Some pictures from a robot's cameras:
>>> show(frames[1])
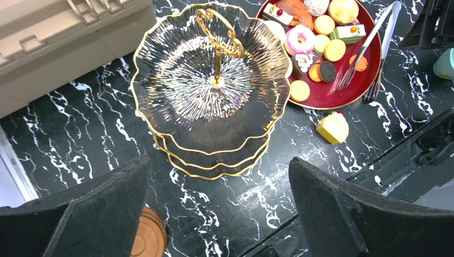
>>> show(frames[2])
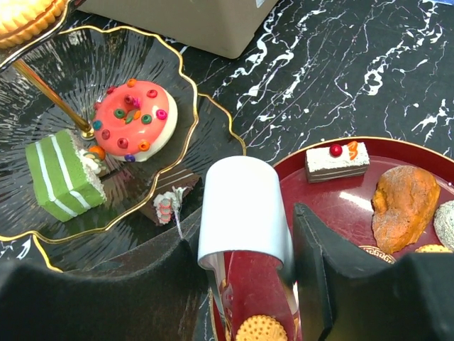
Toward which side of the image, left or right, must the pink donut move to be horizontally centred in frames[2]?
right
